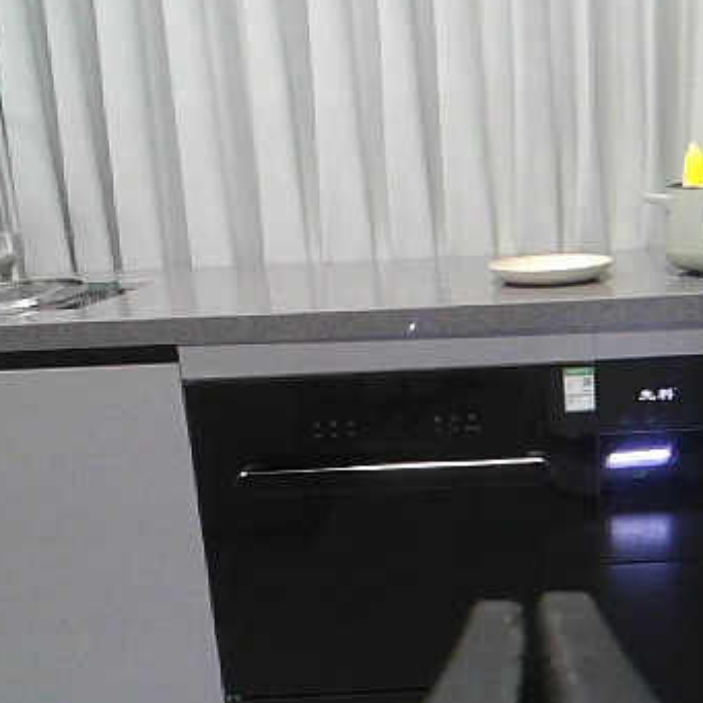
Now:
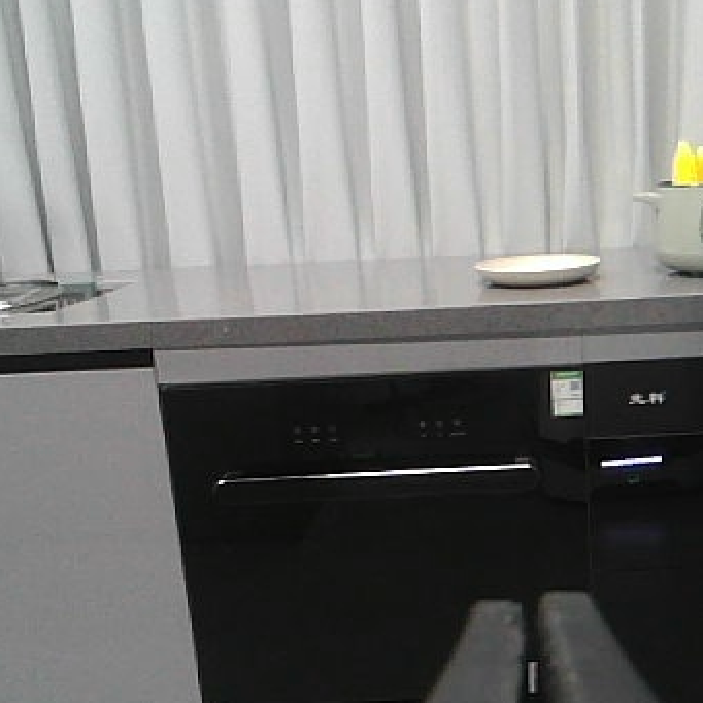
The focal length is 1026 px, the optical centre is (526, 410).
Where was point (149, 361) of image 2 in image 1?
[173, 357]
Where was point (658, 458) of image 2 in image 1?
[666, 453]
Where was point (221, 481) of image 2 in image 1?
[243, 473]
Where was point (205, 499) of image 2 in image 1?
[226, 491]
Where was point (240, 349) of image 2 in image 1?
[260, 345]
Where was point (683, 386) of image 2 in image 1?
[692, 383]
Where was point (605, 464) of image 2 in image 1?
[614, 459]
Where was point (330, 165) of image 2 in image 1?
[347, 167]
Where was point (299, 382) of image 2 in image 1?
[318, 378]
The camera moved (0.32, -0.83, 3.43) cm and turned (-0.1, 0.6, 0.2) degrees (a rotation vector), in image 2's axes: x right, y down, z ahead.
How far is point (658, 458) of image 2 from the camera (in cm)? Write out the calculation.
Same point in image 1: (666, 453)
Lens distortion: small
Without the rotation = (666, 453) rotated by (0.1, -0.6, -0.2) degrees = (655, 451)
Parallax in y = 451 − 458 = -7 px, too small to triangulate
Depth by eye ≈ 142.1 cm
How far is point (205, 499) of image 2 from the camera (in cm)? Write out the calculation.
Same point in image 1: (226, 491)
Lens distortion: small
Without the rotation = (226, 491) rotated by (0.1, -0.6, -0.2) degrees = (215, 491)
Parallax in x = 215 − 205 = 10 px
Pixels from centre = 215 − 526 = -311 px
Depth = (focal length × move right − pixels from centre × move ahead) ÷ parallax = (1026 × 0.32 − (-311) × 3.43) ÷ 10 = (328.32 − (-1066.73)) ÷ 10 = 1395.05 ÷ 10 = 139.5 cm
